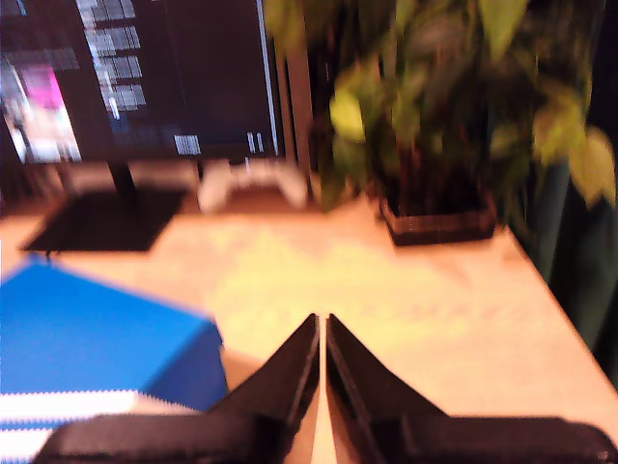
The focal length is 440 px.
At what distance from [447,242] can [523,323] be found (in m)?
0.13

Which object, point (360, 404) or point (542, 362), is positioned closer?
point (360, 404)

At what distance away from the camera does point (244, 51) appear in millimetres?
445

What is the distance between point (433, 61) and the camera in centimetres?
40.2

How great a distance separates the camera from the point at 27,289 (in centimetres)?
34.5

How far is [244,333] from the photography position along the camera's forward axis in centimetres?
43.8

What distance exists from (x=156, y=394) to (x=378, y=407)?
231mm

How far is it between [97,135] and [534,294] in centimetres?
51.2

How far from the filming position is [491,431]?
0.06 metres

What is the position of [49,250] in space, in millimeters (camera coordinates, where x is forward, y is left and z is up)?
(576, 345, -25)

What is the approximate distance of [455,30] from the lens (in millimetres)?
385

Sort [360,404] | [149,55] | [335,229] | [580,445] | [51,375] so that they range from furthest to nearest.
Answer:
[335,229], [149,55], [51,375], [360,404], [580,445]

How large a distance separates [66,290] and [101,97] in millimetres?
247

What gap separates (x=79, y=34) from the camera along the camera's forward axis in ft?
1.49

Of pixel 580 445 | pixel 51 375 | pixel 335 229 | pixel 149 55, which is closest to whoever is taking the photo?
pixel 580 445

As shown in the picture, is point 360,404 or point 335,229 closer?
point 360,404

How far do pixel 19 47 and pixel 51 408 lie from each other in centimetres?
40.3

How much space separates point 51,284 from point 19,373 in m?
0.09

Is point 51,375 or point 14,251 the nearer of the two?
point 51,375

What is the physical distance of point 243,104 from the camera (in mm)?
473

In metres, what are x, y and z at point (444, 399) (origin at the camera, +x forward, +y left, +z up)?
(0.364, -0.107, -0.138)

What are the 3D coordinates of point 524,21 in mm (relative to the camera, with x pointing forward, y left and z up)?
(387, -184, 184)

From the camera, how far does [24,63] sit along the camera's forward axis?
1.566 feet
